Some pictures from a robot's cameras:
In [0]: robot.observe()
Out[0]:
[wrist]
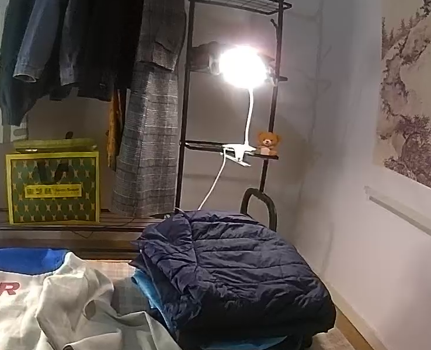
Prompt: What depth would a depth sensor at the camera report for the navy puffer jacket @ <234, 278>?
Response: 0.557 metres

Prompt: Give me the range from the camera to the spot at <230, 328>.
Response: 0.488 metres

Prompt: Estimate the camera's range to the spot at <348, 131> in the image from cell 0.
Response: 1.495 metres

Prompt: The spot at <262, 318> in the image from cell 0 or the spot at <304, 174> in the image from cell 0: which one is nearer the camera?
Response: the spot at <262, 318> in the image from cell 0

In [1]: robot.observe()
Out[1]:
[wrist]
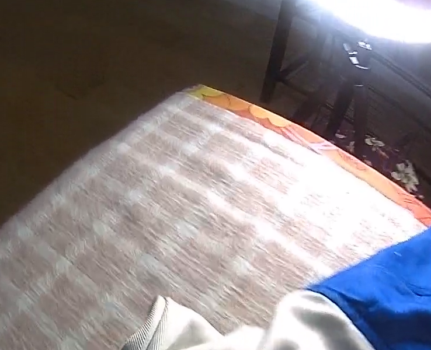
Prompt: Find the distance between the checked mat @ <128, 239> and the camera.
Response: 0.248 metres

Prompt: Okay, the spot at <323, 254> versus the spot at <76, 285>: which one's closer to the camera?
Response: the spot at <76, 285>

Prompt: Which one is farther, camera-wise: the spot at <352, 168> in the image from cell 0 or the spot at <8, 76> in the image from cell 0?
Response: the spot at <352, 168> in the image from cell 0

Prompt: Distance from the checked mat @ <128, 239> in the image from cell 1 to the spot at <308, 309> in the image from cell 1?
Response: 0.133 metres

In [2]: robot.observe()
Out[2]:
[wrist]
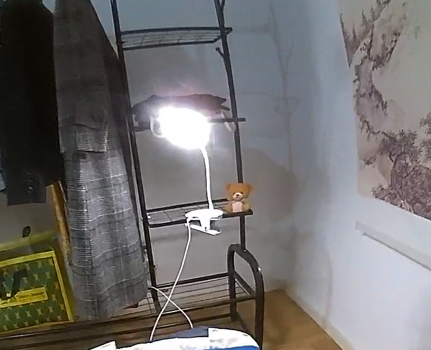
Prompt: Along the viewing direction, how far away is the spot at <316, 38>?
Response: 1.303 metres

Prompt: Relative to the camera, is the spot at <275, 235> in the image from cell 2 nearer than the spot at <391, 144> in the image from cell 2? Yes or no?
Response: no

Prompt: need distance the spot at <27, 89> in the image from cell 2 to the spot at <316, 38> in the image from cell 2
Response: 1.032 metres

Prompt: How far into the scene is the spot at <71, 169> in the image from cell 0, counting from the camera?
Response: 1.176 metres

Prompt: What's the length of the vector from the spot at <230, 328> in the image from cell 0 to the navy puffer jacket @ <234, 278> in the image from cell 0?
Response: 0.089 metres

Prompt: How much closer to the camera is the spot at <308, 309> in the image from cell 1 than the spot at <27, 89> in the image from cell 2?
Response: 0.676 metres

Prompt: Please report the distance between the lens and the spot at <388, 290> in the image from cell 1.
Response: 0.210 metres

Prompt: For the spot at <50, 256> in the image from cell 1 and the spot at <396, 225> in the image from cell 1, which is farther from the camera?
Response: the spot at <396, 225> in the image from cell 1

